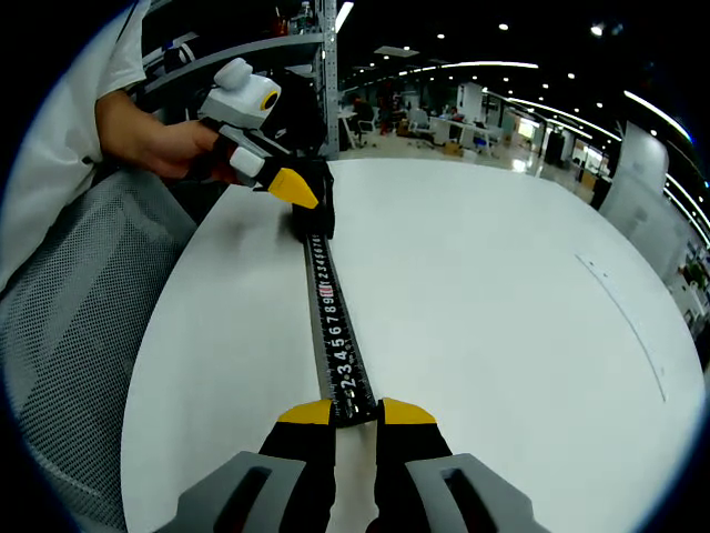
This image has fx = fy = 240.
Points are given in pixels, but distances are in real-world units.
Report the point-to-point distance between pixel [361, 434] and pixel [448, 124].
5127 mm

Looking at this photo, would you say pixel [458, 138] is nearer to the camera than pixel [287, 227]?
no

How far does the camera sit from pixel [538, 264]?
225 mm

